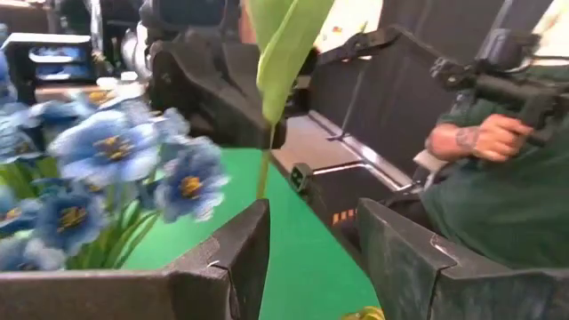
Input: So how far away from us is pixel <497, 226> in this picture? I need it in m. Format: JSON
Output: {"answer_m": 0.717}
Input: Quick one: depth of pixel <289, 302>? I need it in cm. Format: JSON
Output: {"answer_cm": 38.9}
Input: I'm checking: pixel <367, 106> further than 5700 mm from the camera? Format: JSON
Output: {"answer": false}
